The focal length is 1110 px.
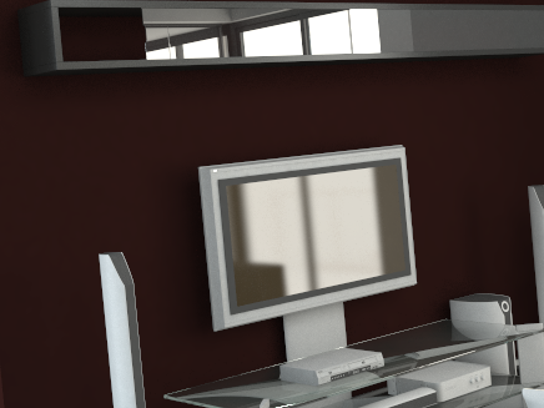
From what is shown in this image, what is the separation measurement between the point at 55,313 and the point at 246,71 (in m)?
1.63

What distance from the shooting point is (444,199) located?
266 inches

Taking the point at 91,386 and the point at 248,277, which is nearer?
the point at 91,386

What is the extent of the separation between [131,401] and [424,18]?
277cm

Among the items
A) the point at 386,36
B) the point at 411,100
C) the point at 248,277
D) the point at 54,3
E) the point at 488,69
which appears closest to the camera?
the point at 54,3

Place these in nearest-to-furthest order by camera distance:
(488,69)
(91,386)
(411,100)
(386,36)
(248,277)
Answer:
(91,386) < (248,277) < (386,36) < (411,100) < (488,69)

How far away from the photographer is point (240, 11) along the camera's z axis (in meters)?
5.38

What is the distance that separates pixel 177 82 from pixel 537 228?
2498 millimetres

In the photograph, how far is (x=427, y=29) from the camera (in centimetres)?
623

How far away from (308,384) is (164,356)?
2.39 ft

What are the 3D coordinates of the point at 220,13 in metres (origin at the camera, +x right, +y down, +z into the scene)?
(-0.25, -0.92, 5.30)

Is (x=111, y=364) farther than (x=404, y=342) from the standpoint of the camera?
No

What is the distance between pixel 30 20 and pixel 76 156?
2.19 feet

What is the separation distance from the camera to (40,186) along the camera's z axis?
5.01 m

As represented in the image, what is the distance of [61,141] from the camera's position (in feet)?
16.7

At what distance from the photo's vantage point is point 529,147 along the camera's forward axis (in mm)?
7306

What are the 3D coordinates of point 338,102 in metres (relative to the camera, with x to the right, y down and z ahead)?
(0.38, -0.57, 6.20)

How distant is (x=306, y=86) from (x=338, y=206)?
69cm

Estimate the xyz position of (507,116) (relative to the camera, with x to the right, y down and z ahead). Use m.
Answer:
(1.53, -0.57, 7.16)

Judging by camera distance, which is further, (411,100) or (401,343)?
(411,100)

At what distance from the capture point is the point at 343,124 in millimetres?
6221

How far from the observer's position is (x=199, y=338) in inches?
219

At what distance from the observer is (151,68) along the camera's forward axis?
5126 millimetres
